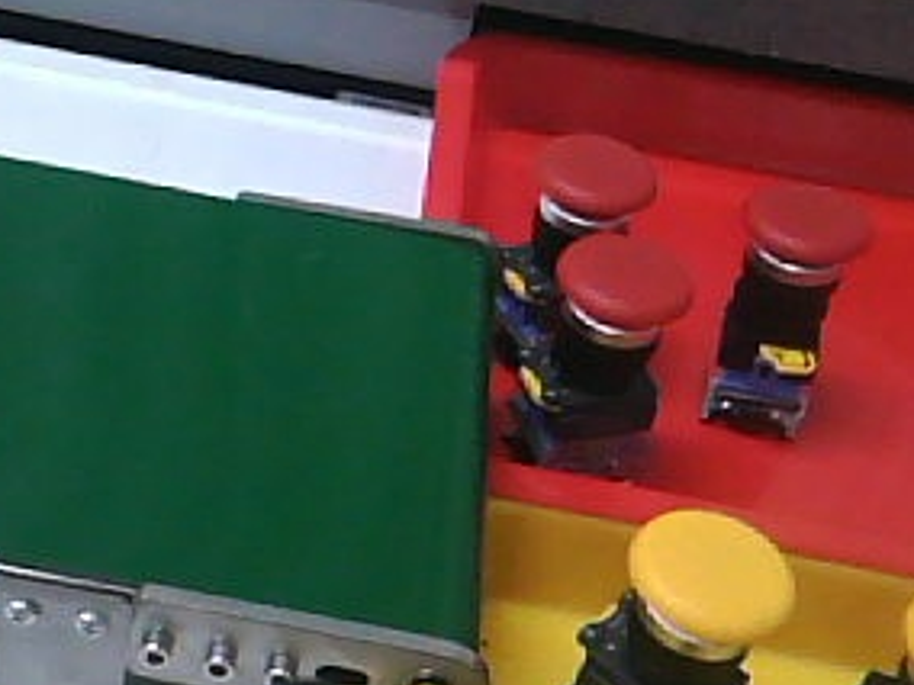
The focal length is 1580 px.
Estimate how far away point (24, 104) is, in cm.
61.0
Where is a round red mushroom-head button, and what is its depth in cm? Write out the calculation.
Location: (819, 226)
Edge pixels: (748, 225), (870, 225)
Size in pixels = 870 - 748 = 122 px
Real size ≈ 3.6 cm
Depth = focal length · real size / size in pixels = 1580 · 3.6 / 122 = 46.6 cm
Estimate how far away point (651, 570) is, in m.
0.362
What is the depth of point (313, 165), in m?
0.601
